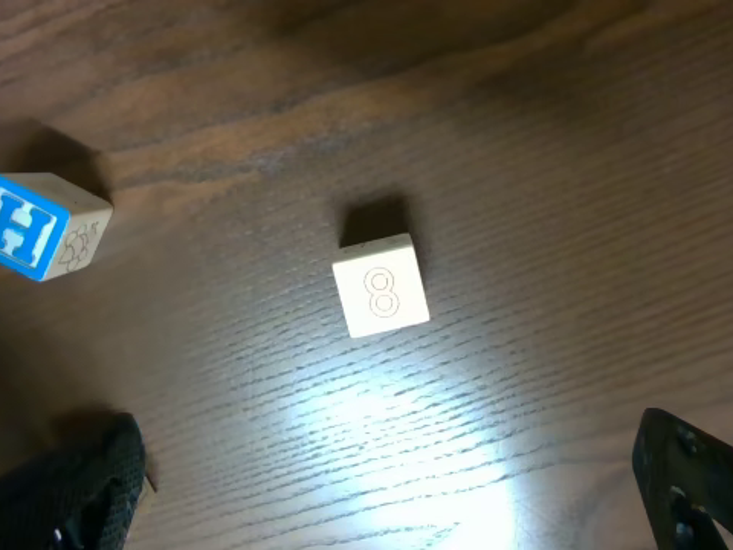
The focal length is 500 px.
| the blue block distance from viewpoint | 18.0 centimeters |
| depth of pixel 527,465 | 22.6 centimeters |
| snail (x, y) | not in the image |
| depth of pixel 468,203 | 20.3 centimeters |
